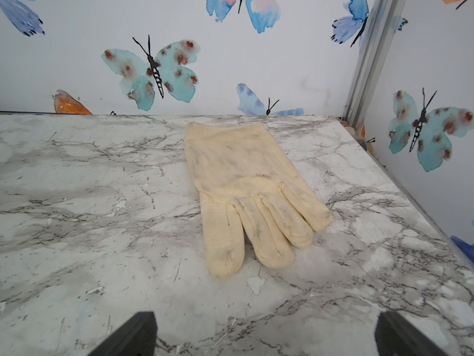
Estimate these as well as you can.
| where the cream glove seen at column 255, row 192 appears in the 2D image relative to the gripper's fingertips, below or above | above |
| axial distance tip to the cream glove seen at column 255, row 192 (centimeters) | 17.2 |
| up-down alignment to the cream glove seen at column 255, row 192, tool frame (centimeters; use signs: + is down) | 3.0 |
